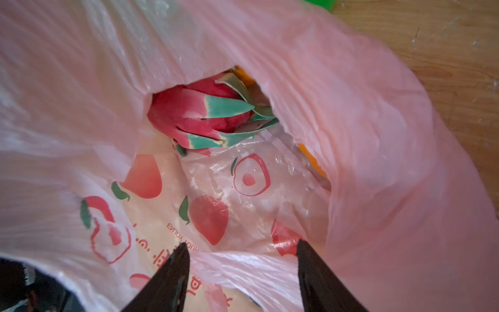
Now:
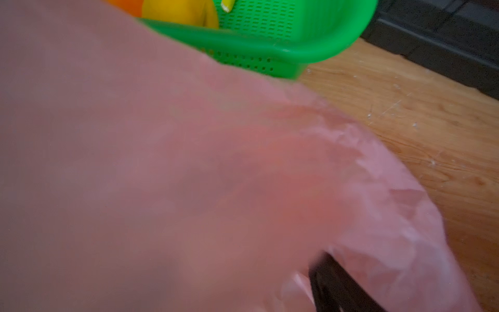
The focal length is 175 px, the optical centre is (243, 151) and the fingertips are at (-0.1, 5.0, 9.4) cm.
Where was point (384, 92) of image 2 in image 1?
[437, 11]
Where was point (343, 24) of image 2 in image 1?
out of view
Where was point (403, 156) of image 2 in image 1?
[453, 81]
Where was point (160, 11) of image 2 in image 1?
out of view
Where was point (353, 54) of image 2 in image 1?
out of view
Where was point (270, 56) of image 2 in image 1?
out of view
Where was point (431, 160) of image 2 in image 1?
[493, 80]
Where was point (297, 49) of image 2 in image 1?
out of view
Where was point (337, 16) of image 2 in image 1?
out of view
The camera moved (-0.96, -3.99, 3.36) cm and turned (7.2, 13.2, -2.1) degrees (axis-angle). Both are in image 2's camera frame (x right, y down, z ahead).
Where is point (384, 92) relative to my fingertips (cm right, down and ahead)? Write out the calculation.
Same point in image 1: (437, 11)
Lens distortion: small
With the camera's turn undone = (437, 11) rotated by (-7.2, -13.2, 2.1) degrees = (358, 69)
Disparity in x = 358 - 384 = -26 px
Pixels from centre = 358 - 243 = 115 px
Depth = (focal length × move right - pixels from centre × move ahead) / disparity = (175 × (-0.96) - 115 × 3.36) / (-26) = (-168 - 386.4) / (-26) = -554.4 / (-26) = 21.3 cm
Right of the camera ≈ 17.2 cm
Down from the camera ≈ -6.7 cm
Offset = (right, down, depth) - fingertips = (17.2, -6.7, 21.3) - (-0.1, 5.0, 9.4) = (17.3, -11.7, 11.9) cm
Between the fingers? no
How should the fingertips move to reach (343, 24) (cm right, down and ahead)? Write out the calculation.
Same point in image 1: out of view, so can't triangulate
Depth by eye ≈ 12.5 cm
Right of the camera ≈ 7.2 cm
Down from the camera ≈ -8.5 cm
Offset = (right, down, depth) - fingertips = (7.2, -8.5, 12.5) - (-0.1, 5.0, 9.4) = (7.3, -13.5, 3.1) cm
Between the fingers? no
